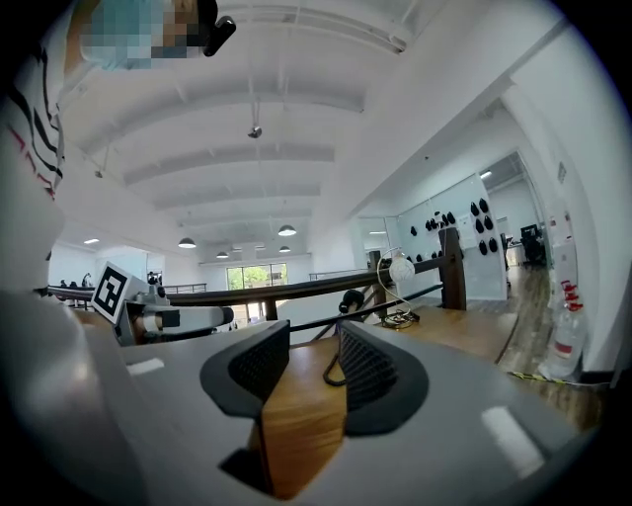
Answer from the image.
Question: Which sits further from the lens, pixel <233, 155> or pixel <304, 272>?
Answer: That's pixel <304, 272>.

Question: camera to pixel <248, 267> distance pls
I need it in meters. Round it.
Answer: Its depth is about 7.1 metres.

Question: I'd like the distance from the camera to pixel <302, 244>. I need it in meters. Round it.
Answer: 7.7 metres or so.

